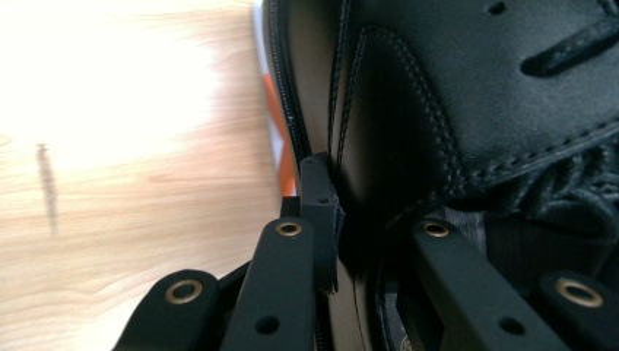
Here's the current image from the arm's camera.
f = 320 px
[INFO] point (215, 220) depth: 0.35 m.
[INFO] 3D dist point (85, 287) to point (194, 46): 0.27 m.
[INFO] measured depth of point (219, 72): 0.33 m.
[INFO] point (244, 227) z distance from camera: 0.36 m.
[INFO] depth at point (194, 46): 0.32 m.
